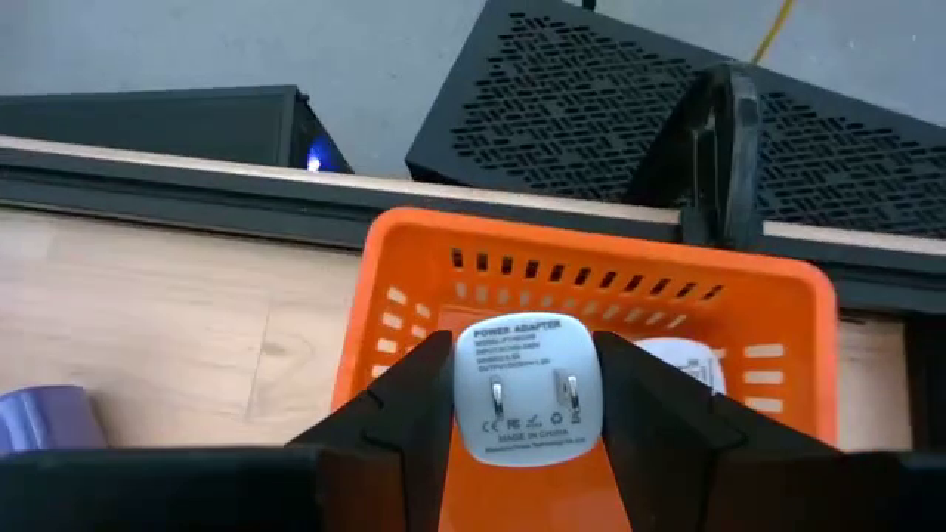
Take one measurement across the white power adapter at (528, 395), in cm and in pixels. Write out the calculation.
Real size ≈ 2.9 cm
Endpoints: (528, 314), (528, 466)
Apparent size = 466 - 314 = 152 px
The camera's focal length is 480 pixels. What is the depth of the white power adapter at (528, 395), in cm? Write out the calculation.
Distance = focal length × real size / apparent size = 480 × 2.9 / 152 = 9.2 cm
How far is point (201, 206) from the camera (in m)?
0.17
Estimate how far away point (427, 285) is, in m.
0.15
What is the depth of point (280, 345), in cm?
17.3
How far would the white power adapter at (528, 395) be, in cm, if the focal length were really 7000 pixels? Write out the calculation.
Distance = focal length × real size / apparent size = 7000 × 2.9 / 152 = 133.6 cm
